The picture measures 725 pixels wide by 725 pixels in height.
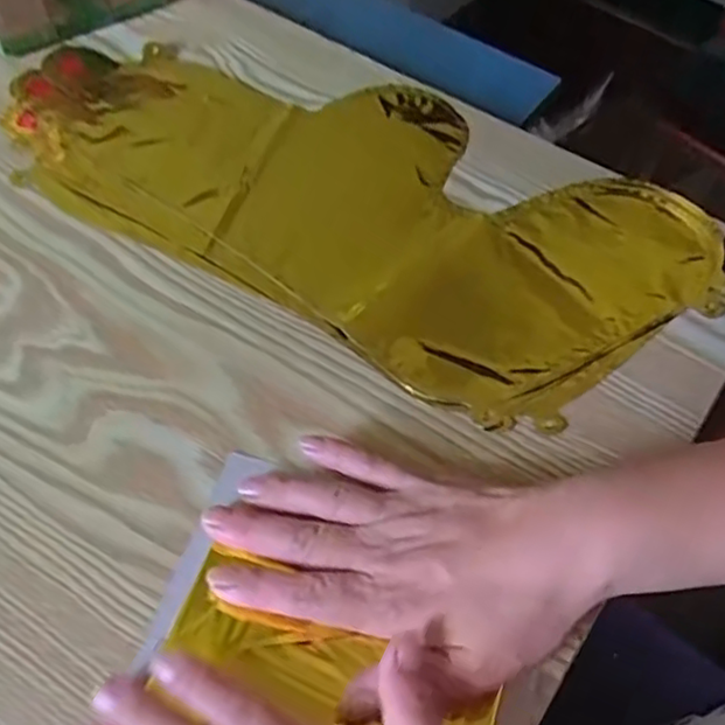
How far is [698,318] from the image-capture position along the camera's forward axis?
0.418 m

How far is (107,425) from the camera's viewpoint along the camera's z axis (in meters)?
0.377

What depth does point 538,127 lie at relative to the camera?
1.020 meters

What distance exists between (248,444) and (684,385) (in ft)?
0.765

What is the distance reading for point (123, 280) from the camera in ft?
1.431

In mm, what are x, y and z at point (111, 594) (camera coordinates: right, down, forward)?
(-108, 101, 324)

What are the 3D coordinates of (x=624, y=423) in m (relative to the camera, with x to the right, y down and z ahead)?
(0.137, 0.032, 0.375)

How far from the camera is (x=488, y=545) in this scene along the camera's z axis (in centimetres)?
28.9

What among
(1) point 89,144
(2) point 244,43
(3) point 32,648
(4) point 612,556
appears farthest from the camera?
(2) point 244,43

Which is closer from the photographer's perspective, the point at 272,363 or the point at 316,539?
the point at 316,539

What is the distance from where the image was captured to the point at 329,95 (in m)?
0.536

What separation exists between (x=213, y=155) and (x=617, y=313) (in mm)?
270

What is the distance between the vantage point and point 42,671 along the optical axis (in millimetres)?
304

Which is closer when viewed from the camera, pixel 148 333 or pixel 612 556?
pixel 612 556

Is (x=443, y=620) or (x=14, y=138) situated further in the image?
(x=14, y=138)

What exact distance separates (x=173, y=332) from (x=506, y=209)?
0.712 feet

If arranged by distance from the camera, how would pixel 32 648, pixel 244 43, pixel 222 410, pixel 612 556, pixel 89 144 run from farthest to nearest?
1. pixel 244 43
2. pixel 89 144
3. pixel 222 410
4. pixel 32 648
5. pixel 612 556

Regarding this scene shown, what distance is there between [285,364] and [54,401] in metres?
0.115

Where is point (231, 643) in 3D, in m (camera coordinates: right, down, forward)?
(-0.055, 0.119, 0.309)

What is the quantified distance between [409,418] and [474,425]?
0.034m

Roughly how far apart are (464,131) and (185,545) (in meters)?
0.334

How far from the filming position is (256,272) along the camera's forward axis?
0.436 meters

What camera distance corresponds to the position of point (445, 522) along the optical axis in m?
0.305
